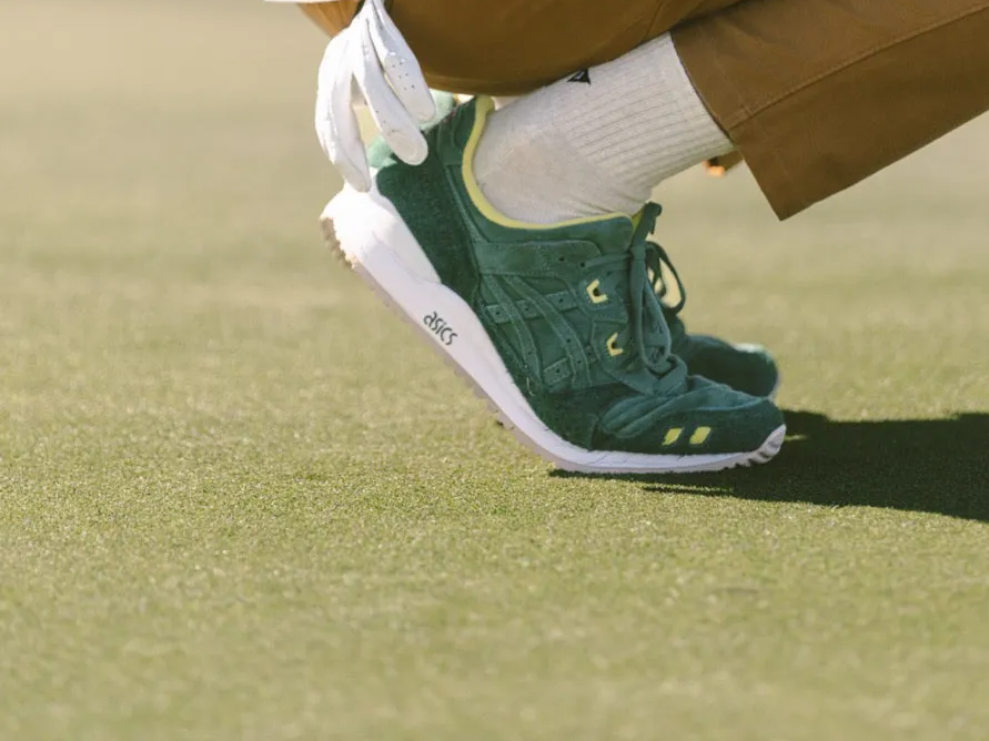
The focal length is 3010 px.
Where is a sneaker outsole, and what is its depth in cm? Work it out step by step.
Location: (473, 346)
Endpoints: (324, 219), (716, 470)
Size in pixels = sqrt((716 - 324)**2 + (470 - 219)**2) = 465 px
Physical size ~ 25.8 cm
Depth = focal length * physical size / size in pixels = 3010 * 25.8 / 465 = 167.0 cm
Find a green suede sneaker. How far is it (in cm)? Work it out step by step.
Location: (546, 316)
Endpoints: (345, 189), (764, 462)
Size in pixels = sqrt((764 - 345)**2 + (462 - 189)**2) = 500 px
Physical size ~ 27.6 cm
Depth = focal length * physical size / size in pixels = 3010 * 27.6 / 500 = 166.2 cm
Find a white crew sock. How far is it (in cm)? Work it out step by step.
Location: (595, 141)
Endpoints: (480, 183), (700, 101)
Size in pixels = sqrt((700 - 480)**2 + (183 - 101)**2) = 235 px
Physical size ~ 13.1 cm
Depth = focal length * physical size / size in pixels = 3010 * 13.1 / 235 = 167.8 cm
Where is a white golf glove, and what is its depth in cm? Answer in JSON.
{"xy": [379, 90], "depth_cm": 162.5}
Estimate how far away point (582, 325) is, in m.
1.662
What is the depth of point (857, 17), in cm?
163.3
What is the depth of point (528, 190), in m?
1.675
